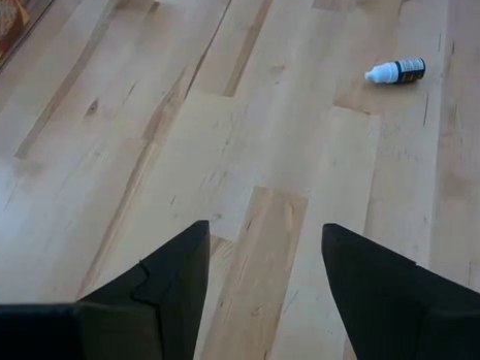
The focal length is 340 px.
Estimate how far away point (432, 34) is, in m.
0.320
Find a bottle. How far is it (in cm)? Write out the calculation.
Pixel: (402, 71)
Edge pixels: (366, 76), (424, 68)
Apparent size = sqrt((424 - 366)**2 + (76 - 68)**2) = 59 px
Real size ~ 4.8 cm
Distance from the camera = focal length * real size / apparent size = 340 * 4.8 / 59 = 27.7 cm
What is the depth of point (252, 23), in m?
0.349
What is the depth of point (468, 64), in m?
0.301
